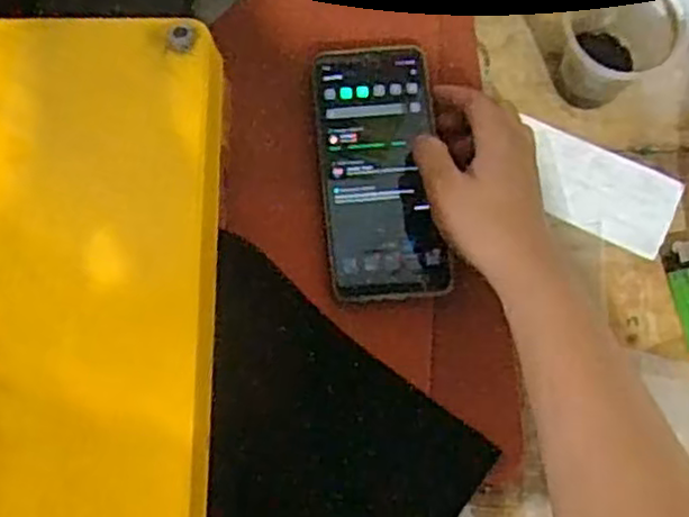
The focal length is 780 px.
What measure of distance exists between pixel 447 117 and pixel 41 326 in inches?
11.10

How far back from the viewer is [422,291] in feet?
1.605

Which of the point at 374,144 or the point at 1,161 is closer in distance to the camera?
the point at 1,161

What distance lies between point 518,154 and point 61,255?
0.257 metres

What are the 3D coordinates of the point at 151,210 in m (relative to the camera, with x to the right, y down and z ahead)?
(-0.089, -0.022, 0.360)

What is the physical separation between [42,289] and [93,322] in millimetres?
28

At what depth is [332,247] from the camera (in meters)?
0.489

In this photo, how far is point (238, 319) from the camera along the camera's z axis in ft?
1.534

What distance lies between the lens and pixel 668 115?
0.528 meters

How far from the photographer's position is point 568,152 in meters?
0.523

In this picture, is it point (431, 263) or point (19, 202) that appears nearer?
point (19, 202)

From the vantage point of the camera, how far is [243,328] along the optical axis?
46.8 cm

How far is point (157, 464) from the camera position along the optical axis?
13.43 inches

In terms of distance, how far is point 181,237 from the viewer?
1.168 ft

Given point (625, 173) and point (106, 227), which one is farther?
point (625, 173)

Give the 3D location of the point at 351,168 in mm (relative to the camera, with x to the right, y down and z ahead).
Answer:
(4, -57, 495)

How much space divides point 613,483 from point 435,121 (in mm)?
256

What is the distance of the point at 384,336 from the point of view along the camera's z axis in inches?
19.26

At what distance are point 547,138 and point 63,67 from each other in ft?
1.018

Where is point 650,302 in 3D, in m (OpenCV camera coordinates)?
(0.197, 0.029, 0.506)

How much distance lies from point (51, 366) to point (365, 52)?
27.9cm
